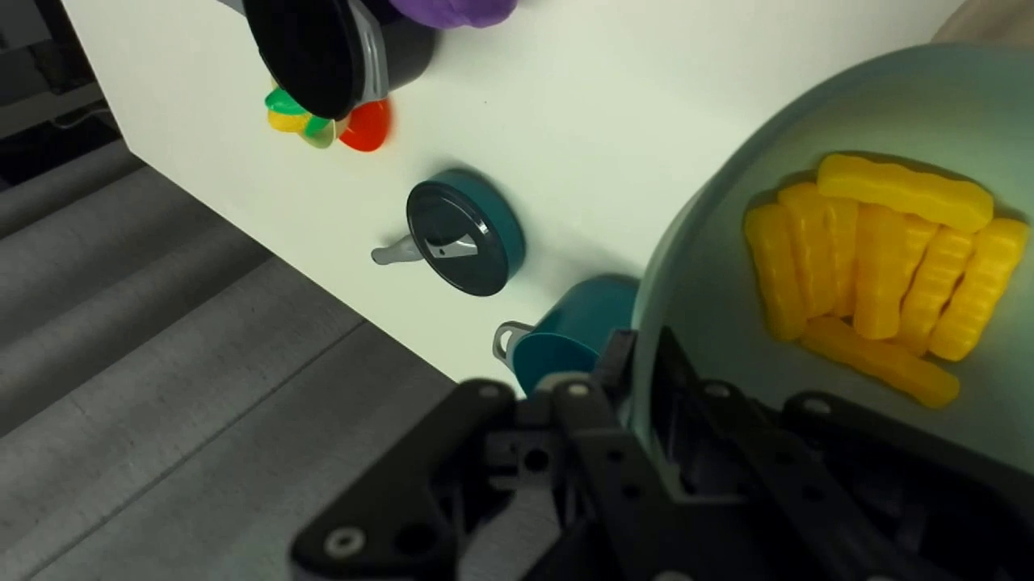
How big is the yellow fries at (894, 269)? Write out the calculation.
Actual size ~ 7.9 cm
Endpoints: (756, 207), (992, 313)
Size in pixels = sqrt((992 - 756)**2 + (313 - 207)**2) = 259 px
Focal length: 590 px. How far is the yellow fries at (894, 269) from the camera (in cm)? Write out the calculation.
Depth = focal length * actual size / size in pixels = 590 * 7.9 / 259 = 18.0 cm
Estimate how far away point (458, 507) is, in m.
0.096
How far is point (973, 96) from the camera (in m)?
0.154
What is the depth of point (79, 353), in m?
0.973
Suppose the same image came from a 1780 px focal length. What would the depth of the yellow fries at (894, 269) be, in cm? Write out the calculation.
Depth = focal length * actual size / size in pixels = 1780 * 7.9 / 259 = 54.3 cm
